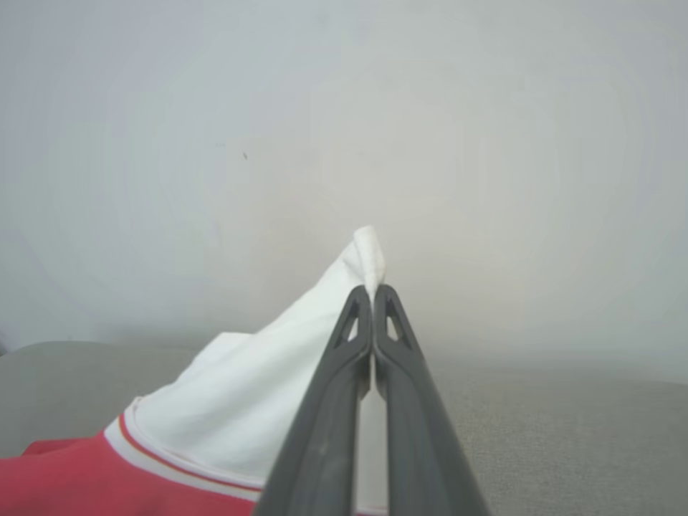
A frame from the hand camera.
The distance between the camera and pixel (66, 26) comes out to 0.47 m.
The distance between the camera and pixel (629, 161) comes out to 0.34 m.
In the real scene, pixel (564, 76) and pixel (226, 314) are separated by 0.60 m, point to point.
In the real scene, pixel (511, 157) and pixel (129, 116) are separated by 0.50 m, point to point.
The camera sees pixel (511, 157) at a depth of 0.38 m.
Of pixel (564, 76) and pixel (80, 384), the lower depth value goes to pixel (564, 76).
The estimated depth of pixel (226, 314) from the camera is 0.63 m.
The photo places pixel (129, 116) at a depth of 0.50 m.
